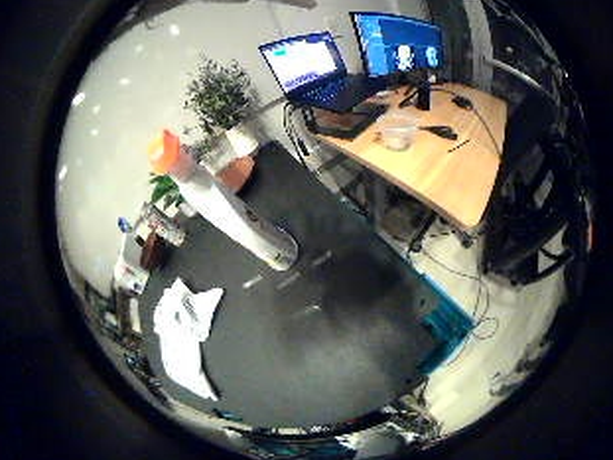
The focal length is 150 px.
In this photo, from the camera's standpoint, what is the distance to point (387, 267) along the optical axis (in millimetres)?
221

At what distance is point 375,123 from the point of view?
428mm

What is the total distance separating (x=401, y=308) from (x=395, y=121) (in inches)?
18.28

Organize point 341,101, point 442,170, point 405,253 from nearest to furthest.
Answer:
point 442,170, point 341,101, point 405,253

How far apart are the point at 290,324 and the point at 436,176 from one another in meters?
0.432

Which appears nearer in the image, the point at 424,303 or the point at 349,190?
the point at 424,303

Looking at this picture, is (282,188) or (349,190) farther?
(349,190)

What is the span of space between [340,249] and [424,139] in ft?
1.412

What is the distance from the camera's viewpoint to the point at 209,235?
430 millimetres

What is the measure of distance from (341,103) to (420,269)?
3.391ft

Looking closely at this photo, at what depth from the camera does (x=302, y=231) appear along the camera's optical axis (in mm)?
314

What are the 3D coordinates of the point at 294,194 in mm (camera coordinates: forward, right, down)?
(376, -32, -90)

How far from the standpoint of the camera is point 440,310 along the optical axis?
6.16 inches

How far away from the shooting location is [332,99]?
1.097 ft

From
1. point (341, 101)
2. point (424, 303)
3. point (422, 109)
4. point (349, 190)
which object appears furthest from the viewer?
point (349, 190)

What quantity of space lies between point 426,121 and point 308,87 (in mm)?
487

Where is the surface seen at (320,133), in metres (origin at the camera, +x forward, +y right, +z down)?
(0.499, 0.047, -0.376)

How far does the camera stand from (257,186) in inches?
18.03

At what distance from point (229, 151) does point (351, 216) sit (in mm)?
661

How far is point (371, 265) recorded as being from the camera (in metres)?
0.233

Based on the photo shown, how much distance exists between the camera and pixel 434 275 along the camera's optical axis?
0.746 m

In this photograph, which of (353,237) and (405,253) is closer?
(353,237)

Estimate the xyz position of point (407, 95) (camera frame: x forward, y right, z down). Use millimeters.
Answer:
(470, 545, -712)
